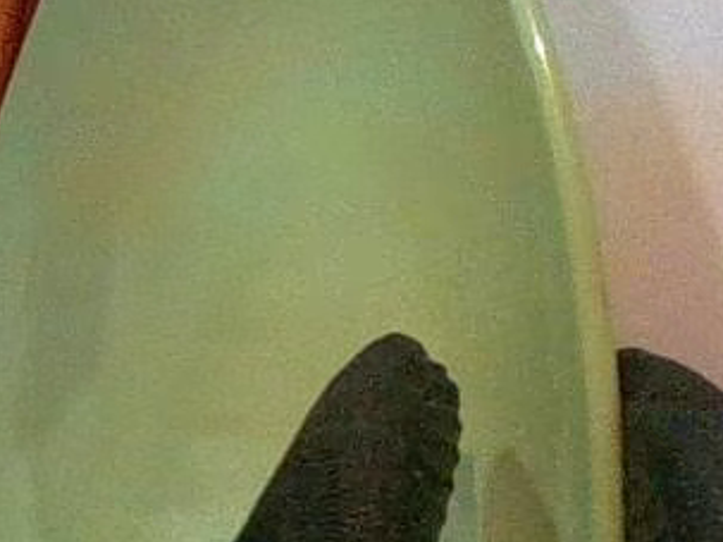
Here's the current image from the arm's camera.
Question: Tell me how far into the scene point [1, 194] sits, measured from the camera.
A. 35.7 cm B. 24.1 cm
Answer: B

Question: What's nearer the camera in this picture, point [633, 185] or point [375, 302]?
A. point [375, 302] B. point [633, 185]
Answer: B

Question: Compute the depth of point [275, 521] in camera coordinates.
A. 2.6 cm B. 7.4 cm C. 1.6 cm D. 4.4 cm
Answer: B

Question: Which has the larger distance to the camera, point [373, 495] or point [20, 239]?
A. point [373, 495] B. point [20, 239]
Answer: B

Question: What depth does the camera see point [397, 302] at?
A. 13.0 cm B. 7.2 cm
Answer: A

